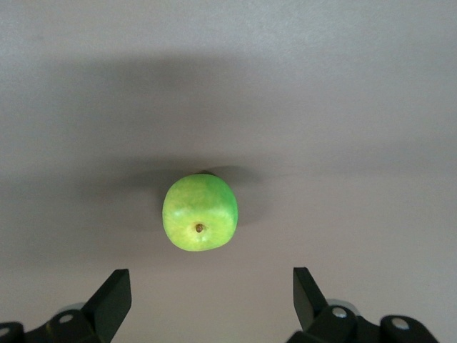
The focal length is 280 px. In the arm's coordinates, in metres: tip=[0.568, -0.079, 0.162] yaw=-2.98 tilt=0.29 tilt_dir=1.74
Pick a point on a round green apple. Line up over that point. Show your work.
Round green apple: pixel (201, 207)
Spot straight below the gripper: (217, 177)
Offset right in the picture: about -0.015 m
Offset up in the picture: about -0.016 m
Picture right, in the arm's axes = (cos(yaw), sin(yaw)) = (cos(-2.98), sin(-2.98)) = (-0.987, -0.161)
Picture up, in the arm's axes = (-sin(yaw), cos(yaw)) = (0.161, -0.987)
Move = offset right * picture right + offset up * picture up = -0.015 * (-0.987, -0.161) + (-0.016) * (0.161, -0.987) = (0.012, 0.018) m
Target = tip + move = (0.568, -0.079) + (0.012, 0.018) = (0.580, -0.061) m
Distance to move = sqrt(0.012^2 + 0.018^2) = 0.022 m
Lined up to begin with (within 0.02 m)? 0.022 >= 0.02, so no
